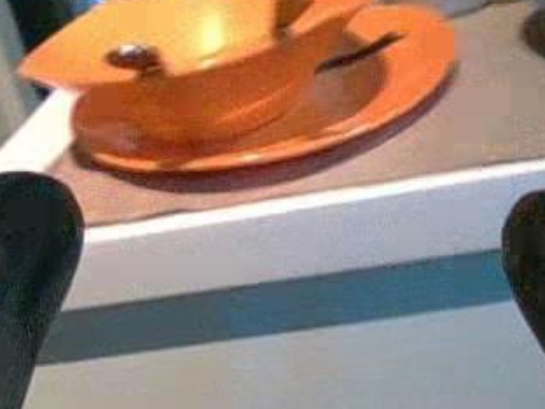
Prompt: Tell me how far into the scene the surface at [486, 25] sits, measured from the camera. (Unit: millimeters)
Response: 442 millimeters

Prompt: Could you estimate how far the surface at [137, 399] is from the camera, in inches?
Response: 14.7 inches

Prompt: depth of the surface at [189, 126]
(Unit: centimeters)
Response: 33.3 centimeters

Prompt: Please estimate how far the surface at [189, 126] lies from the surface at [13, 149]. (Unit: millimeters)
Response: 141 millimeters

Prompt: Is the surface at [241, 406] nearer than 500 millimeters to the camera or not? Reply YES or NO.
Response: YES

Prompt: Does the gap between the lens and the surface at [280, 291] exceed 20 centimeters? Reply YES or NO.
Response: YES

